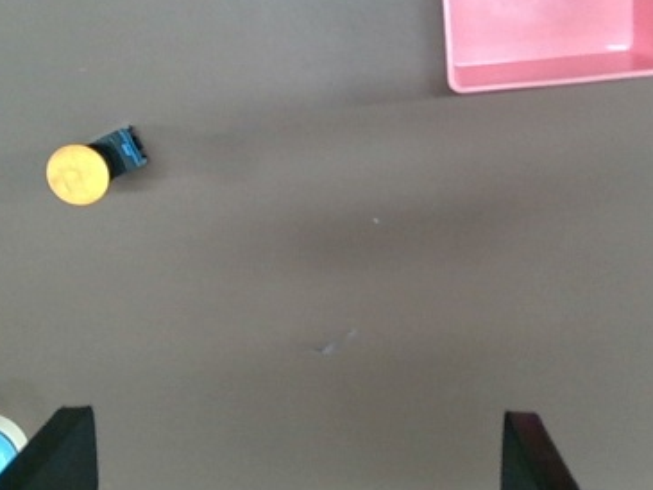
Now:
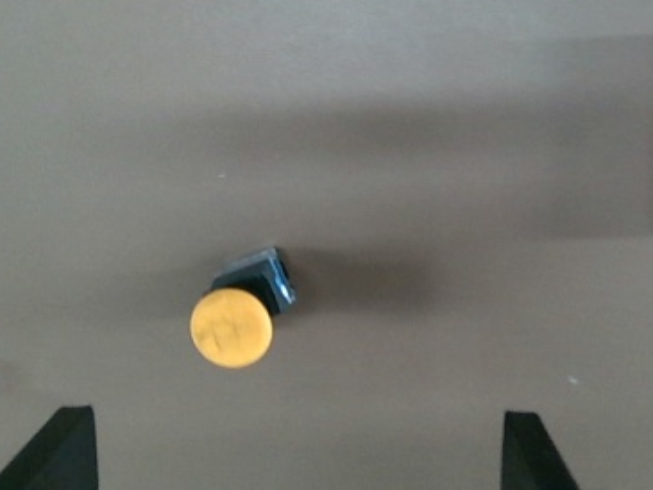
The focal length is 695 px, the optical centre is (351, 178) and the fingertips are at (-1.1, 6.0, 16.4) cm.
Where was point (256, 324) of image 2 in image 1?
[96, 170]
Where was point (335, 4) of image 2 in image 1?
out of view
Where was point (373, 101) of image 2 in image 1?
[194, 1]
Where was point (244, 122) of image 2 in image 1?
[95, 25]
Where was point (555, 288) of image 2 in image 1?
[352, 145]
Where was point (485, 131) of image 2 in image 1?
[283, 21]
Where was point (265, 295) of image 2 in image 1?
[111, 155]
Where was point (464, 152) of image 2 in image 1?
[269, 39]
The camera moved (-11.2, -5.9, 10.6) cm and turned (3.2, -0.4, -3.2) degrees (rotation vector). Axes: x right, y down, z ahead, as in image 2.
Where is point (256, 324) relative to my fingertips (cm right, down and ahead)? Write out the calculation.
Match in image 1: (96, 170)
Lens distortion: small
Without the rotation = (96, 170) rotated by (-3.2, 0.4, 3.2) degrees = (101, 195)
Shift in x = 101 - 256 = -155 px
Pixels from centre = 101 - 351 = -250 px
Depth = (focal length · move right - pixels from centre · move ahead) / shift = (695 · (-11.2) - (-250) · 10.6) / (-155) = (-7784 - (-2650)) / (-155) = -5134 / (-155) = 33.1 cm
Right of the camera = (x - centre x) · depth / focal length = (256 - 351) · 33.1 / 695 = -4.5 cm
Down from the camera = (y - centre y) · depth / focal length = (324 - 178) · 33.1 / 695 = 7.0 cm
Offset = (right, down, depth) - fingertips = (-4.5, 7.0, 33.1) - (-1.1, 6.0, 16.4) = (-3.4, 1.0, 16.7) cm
Would the fingertips close on that exact spot? no
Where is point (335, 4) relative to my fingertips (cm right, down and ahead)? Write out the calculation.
Match in image 1: out of view, so can't triangulate
Depth by eye ≈ 37.6 cm
Right of the camera = (x - centre x) · depth / focal length = (335 - 351) · 37.6 / 695 = -0.9 cm
Down from the camera = (y - centre y) · depth / focal length = (4 - 178) · 37.6 / 695 = -9.4 cm
Offset = (right, down, depth) - fingertips = (-0.9, -9.4, 37.6) - (-1.1, 6.0, 16.4) = (0.2, -15.4, 21.2) cm
Would the fingertips close on that exact spot? no
